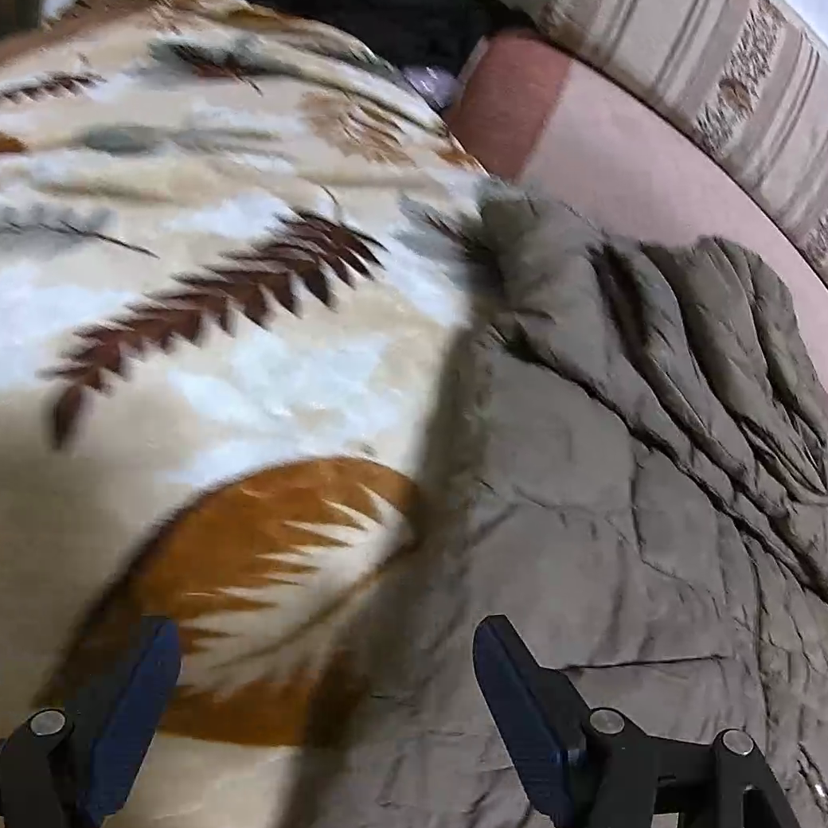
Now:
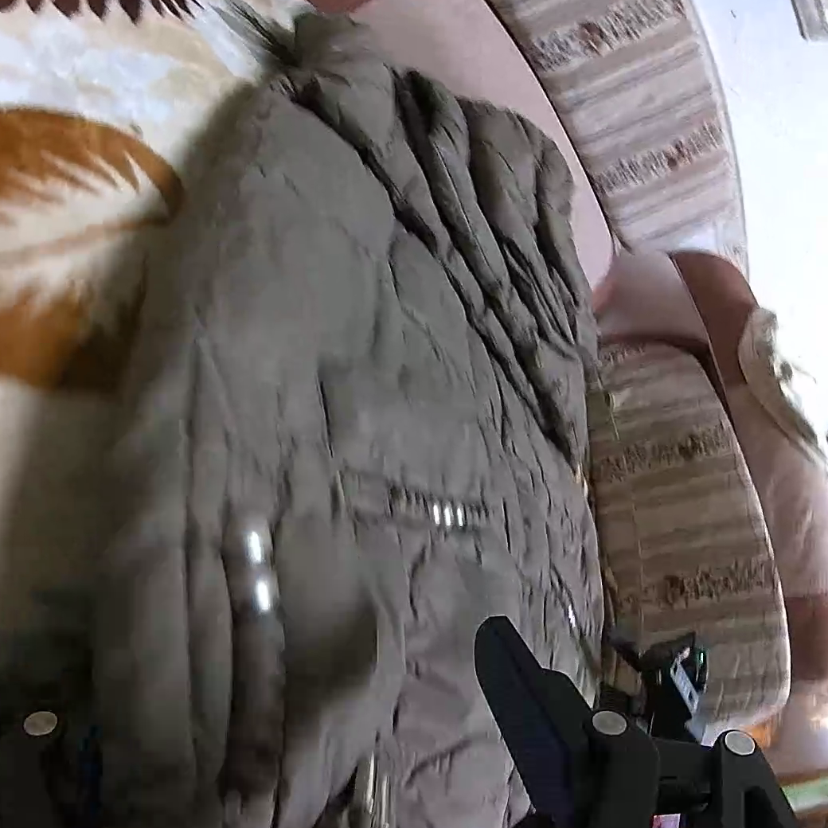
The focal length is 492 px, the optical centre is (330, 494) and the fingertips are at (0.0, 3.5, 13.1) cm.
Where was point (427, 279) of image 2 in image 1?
[671, 507]
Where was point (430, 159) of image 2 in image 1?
[651, 371]
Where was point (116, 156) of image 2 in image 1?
[355, 493]
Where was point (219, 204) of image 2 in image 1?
[448, 555]
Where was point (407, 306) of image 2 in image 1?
[650, 559]
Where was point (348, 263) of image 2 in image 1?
[587, 552]
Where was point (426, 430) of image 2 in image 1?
[661, 692]
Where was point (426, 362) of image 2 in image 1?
[671, 610]
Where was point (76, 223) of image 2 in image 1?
[334, 585]
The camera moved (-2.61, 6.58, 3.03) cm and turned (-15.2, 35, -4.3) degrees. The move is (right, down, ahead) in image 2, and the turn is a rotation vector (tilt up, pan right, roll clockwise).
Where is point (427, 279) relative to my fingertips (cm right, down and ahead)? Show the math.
Match in image 1: (671, 507)
Lens distortion: too large to triangulate
Depth ≈ 25.3 cm
Right of the camera ≈ 5.4 cm
Down from the camera ≈ -12.0 cm
From the fingertips = (right, down, depth) - fingertips = (5.4, -12.0, 25.3) - (0.0, 3.5, 13.1) = (5.4, -15.5, 12.2) cm
Would closing now pinch that exact spot? no
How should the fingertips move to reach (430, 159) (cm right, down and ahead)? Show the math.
Match in image 1: (651, 371)
Lens distortion: too large to triangulate
Depth ≈ 23.0 cm
Right of the camera ≈ 5.7 cm
Down from the camera ≈ -19.2 cm
From the fingertips = (right, down, depth) - fingertips = (5.7, -19.2, 23.0) - (0.0, 3.5, 13.1) = (5.7, -22.7, 9.9) cm
Would closing now pinch that exact spot? no
